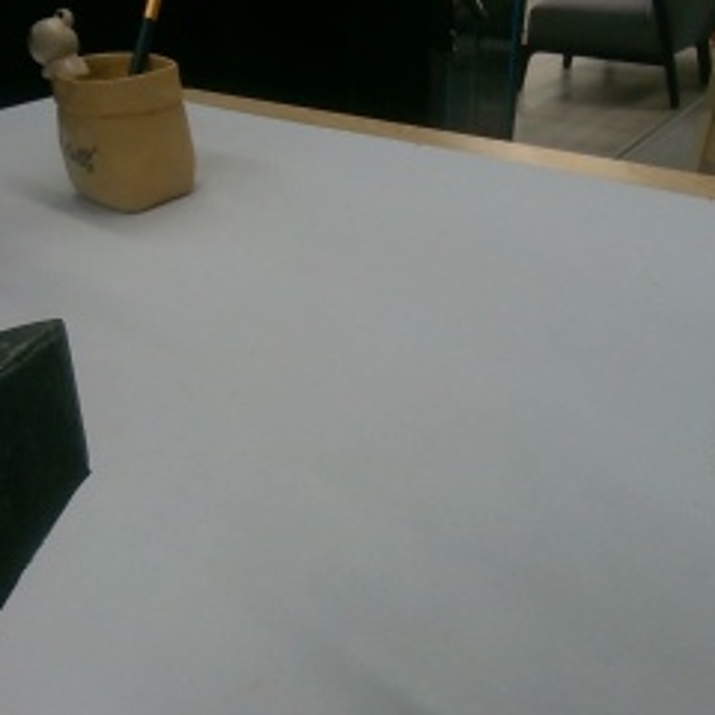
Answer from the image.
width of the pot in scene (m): 0.076
